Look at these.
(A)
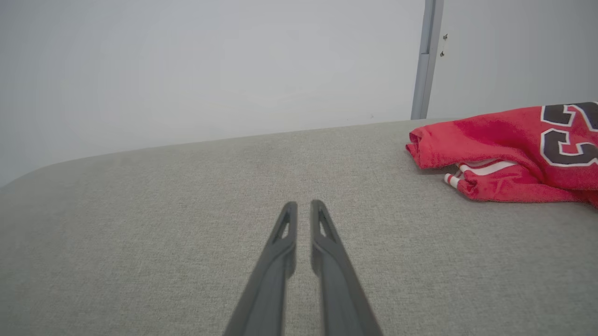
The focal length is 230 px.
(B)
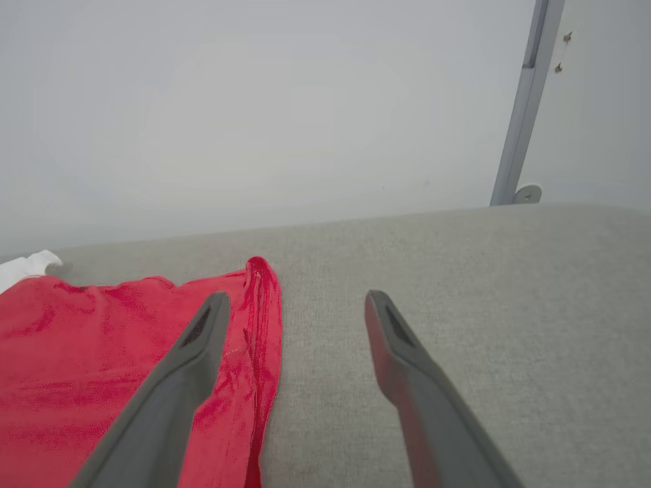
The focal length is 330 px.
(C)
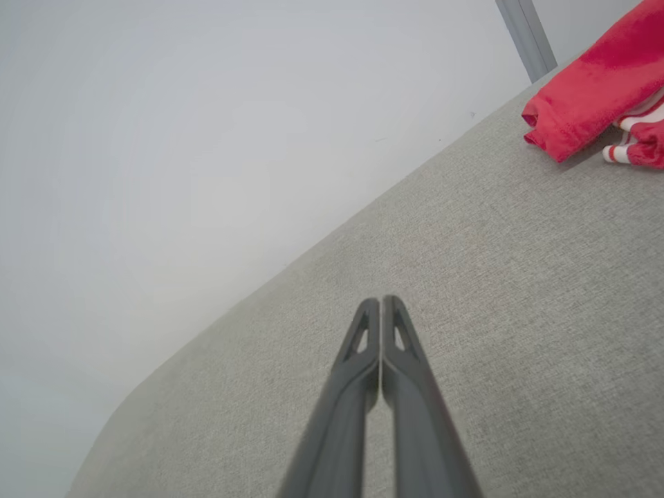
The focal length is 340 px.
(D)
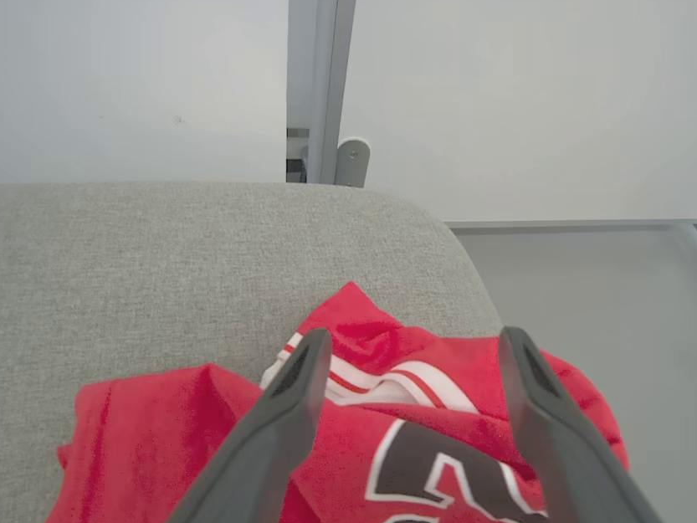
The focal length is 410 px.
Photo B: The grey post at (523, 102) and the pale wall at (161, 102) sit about 53 centimeters from each other.
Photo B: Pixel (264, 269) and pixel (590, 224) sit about 33 centimeters from each other.
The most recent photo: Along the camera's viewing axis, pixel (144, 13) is 36 centimeters out.
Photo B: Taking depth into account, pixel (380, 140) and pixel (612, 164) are 41 centimeters apart.
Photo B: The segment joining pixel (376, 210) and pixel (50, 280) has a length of 46 centimeters.
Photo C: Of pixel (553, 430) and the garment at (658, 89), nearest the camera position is pixel (553, 430).
